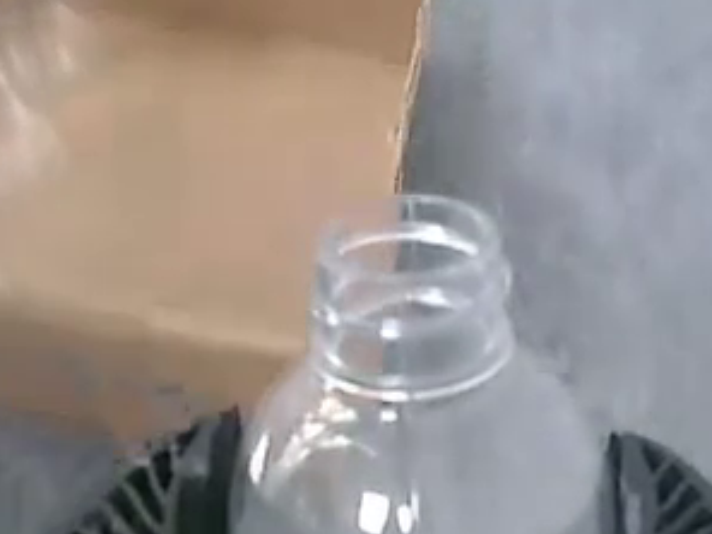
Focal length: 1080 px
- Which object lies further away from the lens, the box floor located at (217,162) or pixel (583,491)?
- the box floor located at (217,162)
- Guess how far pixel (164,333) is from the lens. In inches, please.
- 9.7 in
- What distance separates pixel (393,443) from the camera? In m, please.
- 0.121 m
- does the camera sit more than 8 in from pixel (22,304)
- yes
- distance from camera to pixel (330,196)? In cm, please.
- 36.0 cm
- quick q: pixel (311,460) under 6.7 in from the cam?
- yes
